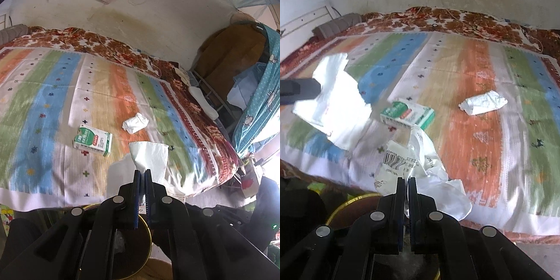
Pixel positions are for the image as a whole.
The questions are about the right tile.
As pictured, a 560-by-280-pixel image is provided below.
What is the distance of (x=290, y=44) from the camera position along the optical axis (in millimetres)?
857

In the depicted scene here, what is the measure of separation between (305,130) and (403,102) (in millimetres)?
275

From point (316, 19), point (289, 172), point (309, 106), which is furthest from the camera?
point (316, 19)

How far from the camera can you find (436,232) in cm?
7.1

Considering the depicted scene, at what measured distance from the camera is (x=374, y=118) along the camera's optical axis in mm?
396

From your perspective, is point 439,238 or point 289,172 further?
point 289,172

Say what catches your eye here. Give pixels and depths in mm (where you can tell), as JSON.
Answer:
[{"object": "barcode", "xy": [392, 159]}, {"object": "green-and-white carton", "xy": [407, 115], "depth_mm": 358}, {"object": "striped bedspread", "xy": [533, 145], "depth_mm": 333}, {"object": "crumpled white paper wad", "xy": [484, 102], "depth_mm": 412}, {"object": "tissue", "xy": [335, 109], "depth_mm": 128}]

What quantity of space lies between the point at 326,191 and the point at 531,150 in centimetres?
65.9

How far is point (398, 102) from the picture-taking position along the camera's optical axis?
0.388 m

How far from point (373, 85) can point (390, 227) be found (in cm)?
49.2

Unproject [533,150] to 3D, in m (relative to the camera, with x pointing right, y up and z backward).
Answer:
(0.256, -0.021, -0.327)

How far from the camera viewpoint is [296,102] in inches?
4.31

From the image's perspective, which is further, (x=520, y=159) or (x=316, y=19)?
(x=316, y=19)

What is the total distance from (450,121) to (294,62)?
0.977m

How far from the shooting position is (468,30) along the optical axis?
33.78 inches

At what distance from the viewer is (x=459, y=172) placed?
0.992ft

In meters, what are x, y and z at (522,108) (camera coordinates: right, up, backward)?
(0.288, 0.087, -0.415)

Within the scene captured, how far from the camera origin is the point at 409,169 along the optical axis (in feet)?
0.395
